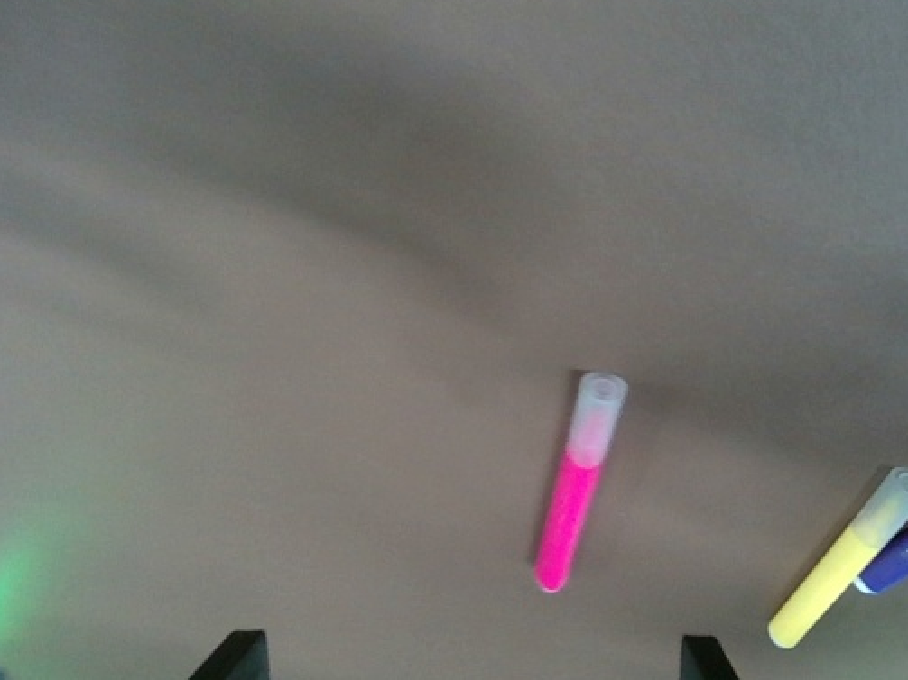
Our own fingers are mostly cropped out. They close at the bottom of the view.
What three-part shift, in the hand's frame, reaches the pink marker?
(a) 4 cm right / 6 cm down / 8 cm forward
(b) 4 cm left / 6 cm down / 8 cm forward
(c) 4 cm left / 6 cm up / 8 cm forward
(d) 4 cm right / 6 cm up / 8 cm forward
d
